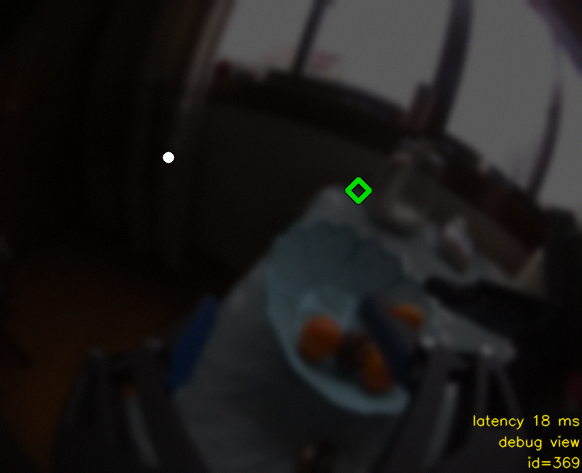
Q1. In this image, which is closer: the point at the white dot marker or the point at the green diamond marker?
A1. point at the green diamond marker

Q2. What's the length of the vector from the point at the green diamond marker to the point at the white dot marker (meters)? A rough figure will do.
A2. 0.67

